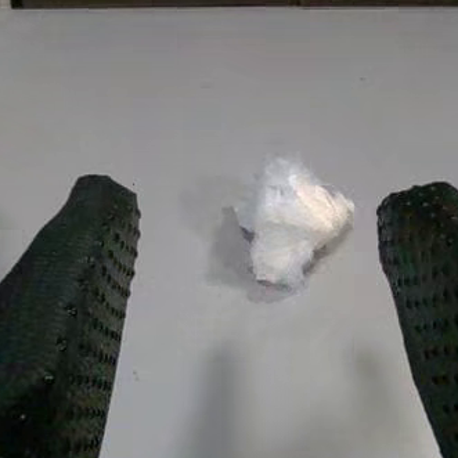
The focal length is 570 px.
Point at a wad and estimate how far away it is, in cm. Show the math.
Pixel: (287, 219)
Opposite edges: (251, 271), (319, 182)
Size in pixels = sqrt((319 - 251)**2 + (271 - 182)**2) = 112 px
Physical size ~ 5.2 cm
Distance from the camera = focal length * physical size / size in pixels = 570 * 5.2 / 112 = 26.5 cm
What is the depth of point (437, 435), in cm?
8.1
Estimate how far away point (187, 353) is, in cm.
22.5
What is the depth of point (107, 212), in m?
0.085
